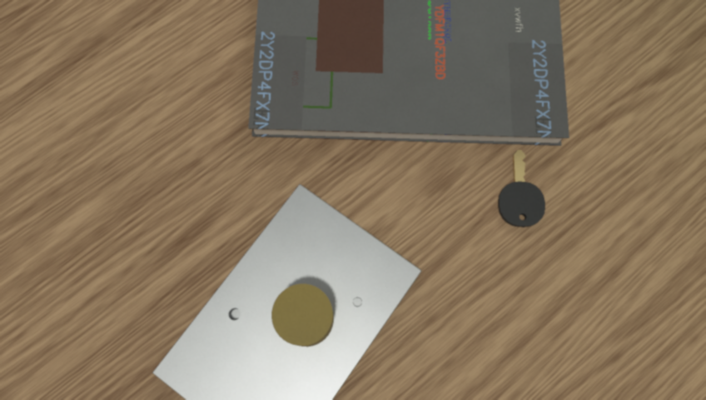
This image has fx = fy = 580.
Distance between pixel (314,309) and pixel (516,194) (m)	0.14
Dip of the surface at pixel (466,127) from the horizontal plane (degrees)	0
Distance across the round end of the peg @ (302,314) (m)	0.03
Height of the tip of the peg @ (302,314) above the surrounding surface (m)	0.04
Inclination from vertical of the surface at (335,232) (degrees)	90
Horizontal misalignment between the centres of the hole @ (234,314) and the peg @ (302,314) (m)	0.04
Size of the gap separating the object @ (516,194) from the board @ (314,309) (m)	0.06
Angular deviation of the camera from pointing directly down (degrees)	15
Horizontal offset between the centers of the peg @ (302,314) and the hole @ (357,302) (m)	0.03
